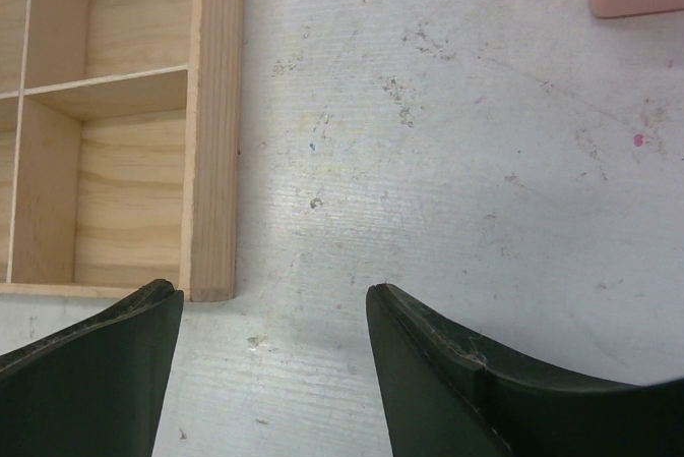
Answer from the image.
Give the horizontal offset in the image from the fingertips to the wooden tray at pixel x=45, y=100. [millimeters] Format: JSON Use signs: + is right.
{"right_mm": -132}
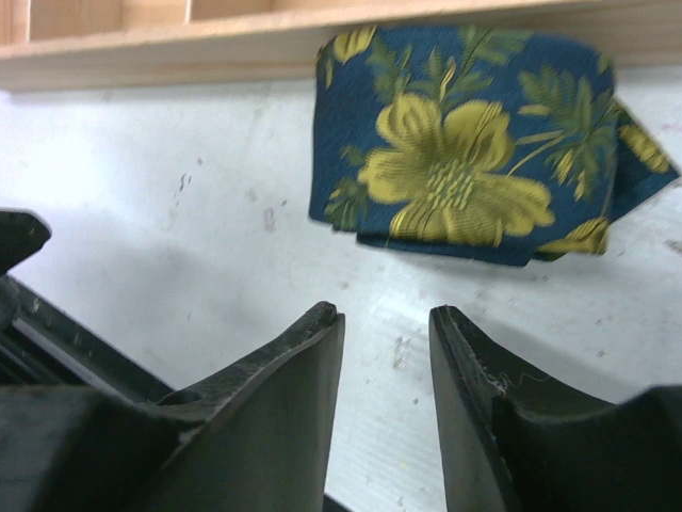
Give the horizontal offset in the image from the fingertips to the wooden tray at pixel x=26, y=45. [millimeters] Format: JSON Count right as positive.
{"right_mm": -176}
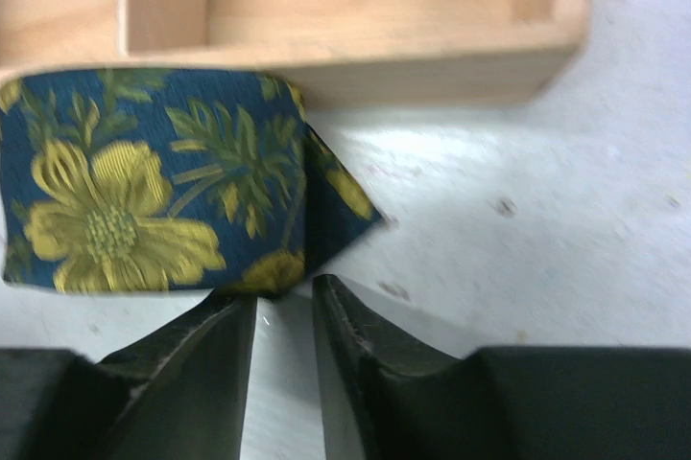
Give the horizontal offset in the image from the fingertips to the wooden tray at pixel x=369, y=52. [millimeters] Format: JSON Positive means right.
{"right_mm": 21}
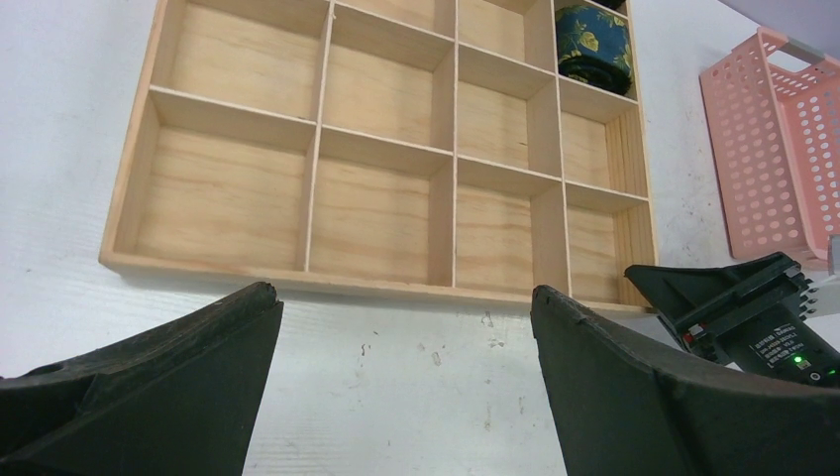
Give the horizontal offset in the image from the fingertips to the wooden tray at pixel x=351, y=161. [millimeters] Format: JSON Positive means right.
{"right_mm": -53}
